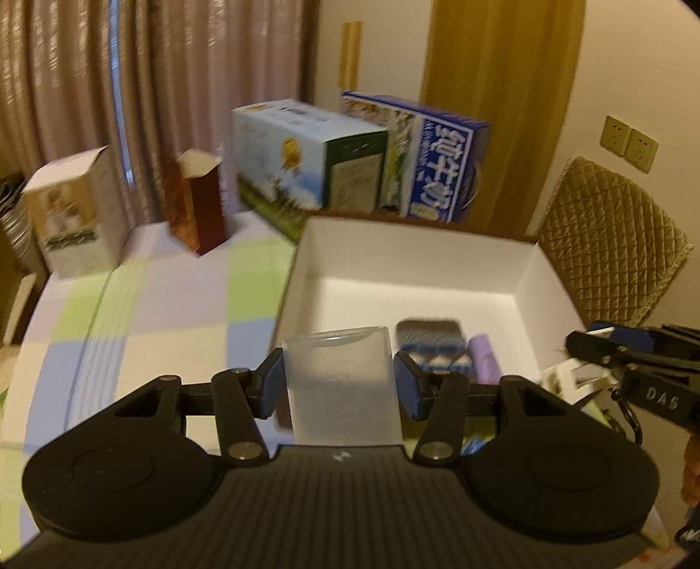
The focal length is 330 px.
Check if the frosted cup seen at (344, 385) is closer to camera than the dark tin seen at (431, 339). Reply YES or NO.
YES
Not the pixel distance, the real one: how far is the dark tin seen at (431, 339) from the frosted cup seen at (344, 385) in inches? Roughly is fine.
around 11 in
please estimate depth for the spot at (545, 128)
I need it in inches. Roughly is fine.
around 28 in
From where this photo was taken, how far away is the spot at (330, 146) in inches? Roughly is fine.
around 15 in
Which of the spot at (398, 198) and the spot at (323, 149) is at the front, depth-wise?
the spot at (323, 149)
